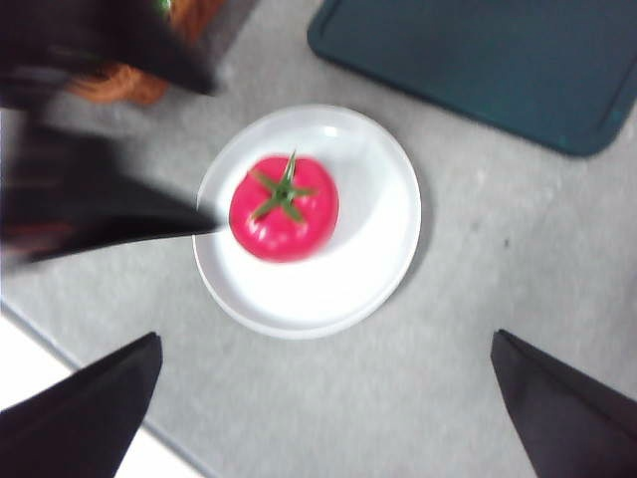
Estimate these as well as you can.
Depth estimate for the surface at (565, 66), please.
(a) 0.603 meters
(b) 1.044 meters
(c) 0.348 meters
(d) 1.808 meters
(c) 0.348 meters
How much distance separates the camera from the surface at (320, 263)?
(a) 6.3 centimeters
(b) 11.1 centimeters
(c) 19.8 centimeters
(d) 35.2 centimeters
(d) 35.2 centimeters
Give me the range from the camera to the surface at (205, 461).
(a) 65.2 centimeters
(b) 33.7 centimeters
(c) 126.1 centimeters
(b) 33.7 centimeters
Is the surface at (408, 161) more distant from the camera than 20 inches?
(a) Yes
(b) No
(b) No
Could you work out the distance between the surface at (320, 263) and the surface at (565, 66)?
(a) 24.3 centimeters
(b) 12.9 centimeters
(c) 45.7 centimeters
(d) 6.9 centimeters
(a) 24.3 centimeters
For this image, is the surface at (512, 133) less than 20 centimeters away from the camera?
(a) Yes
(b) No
(b) No
